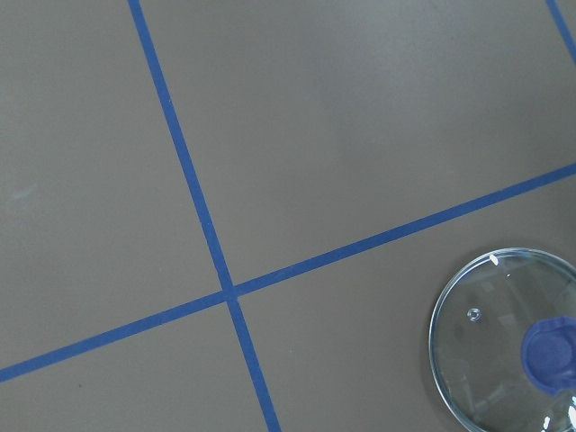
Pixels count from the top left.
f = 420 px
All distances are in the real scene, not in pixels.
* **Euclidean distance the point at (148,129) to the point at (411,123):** 26.1 centimeters
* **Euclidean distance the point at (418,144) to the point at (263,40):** 19.0 centimeters
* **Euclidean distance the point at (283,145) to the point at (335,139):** 5.2 centimeters
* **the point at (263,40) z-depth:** 42.6 centimeters
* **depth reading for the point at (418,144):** 42.1 centimeters
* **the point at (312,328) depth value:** 38.6 centimeters
